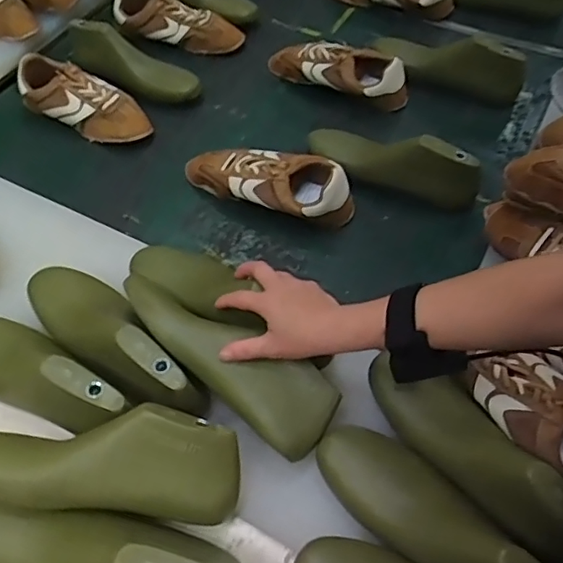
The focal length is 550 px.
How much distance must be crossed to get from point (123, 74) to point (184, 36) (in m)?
0.16

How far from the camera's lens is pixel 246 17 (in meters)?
1.08

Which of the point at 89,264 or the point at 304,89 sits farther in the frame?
the point at 304,89

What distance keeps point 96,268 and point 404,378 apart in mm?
406

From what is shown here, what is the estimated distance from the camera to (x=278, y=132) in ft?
2.95

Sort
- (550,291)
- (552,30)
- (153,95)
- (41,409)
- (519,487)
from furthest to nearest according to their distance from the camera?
1. (552,30)
2. (153,95)
3. (41,409)
4. (519,487)
5. (550,291)

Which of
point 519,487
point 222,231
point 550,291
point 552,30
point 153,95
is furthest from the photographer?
point 552,30

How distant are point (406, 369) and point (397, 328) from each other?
63mm

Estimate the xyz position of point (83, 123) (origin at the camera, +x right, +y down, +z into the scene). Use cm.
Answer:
(-31.9, -25.4, 88.8)

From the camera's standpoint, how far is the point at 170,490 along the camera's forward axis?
18.97 inches

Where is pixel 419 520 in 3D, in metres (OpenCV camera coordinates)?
(0.118, 0.205, 0.473)

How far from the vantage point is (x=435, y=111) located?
993 mm

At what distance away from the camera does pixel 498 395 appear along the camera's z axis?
0.55m

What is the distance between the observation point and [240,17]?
107.8 cm

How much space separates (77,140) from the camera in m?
0.89

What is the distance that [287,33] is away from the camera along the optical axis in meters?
1.08

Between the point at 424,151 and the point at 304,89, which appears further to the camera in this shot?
the point at 304,89

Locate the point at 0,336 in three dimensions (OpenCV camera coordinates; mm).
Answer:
(-306, 59, 600)

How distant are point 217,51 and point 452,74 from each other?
431mm

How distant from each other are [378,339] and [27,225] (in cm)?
52.2

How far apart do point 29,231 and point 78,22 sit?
41.9 centimetres

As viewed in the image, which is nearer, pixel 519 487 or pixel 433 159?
pixel 519 487

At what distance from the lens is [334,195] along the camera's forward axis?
74.8cm
